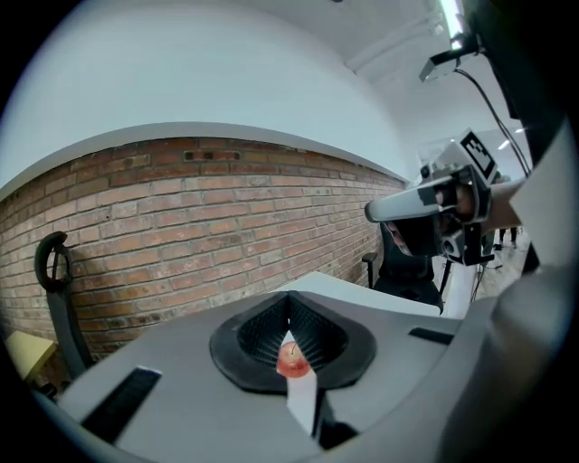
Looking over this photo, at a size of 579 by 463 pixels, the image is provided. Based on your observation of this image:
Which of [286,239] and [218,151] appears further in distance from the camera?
[286,239]

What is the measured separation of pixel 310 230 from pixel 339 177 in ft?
1.52

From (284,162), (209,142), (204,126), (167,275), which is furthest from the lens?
(284,162)

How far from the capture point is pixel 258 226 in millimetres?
571

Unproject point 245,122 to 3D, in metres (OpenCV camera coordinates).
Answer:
(-0.150, -0.374, 0.391)

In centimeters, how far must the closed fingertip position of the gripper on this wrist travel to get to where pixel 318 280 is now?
57.3

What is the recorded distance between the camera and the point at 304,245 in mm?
708

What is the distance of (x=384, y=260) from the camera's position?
1082 mm

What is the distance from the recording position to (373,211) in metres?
0.14

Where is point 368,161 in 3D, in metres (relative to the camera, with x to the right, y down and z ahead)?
(0.627, -0.541, 0.923)

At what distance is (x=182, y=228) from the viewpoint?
0.41 metres

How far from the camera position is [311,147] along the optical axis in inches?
25.71

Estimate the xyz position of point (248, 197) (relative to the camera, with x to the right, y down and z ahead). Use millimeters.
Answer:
(-168, -134, 546)

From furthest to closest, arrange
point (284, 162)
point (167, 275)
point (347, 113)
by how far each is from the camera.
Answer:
point (347, 113), point (284, 162), point (167, 275)

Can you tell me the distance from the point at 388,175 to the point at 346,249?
4.751 feet

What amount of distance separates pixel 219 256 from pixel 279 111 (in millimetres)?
635

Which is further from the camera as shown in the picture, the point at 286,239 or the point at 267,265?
the point at 286,239

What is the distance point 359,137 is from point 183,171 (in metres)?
1.12

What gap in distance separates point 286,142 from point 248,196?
0.31m

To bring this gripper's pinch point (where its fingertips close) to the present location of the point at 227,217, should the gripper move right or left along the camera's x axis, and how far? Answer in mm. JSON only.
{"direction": "left", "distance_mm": 245}

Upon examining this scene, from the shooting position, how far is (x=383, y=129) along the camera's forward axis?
1.24 metres

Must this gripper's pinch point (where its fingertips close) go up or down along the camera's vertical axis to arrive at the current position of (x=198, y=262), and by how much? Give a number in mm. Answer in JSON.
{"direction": "down", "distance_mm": 67}

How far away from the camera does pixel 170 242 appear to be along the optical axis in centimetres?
38.6

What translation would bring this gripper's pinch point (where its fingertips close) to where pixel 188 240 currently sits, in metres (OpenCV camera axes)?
(-0.366, -0.017, 0.314)

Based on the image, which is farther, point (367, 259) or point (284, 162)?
point (367, 259)

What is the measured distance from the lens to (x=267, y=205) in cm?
59.4

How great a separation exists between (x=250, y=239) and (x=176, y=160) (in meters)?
0.42
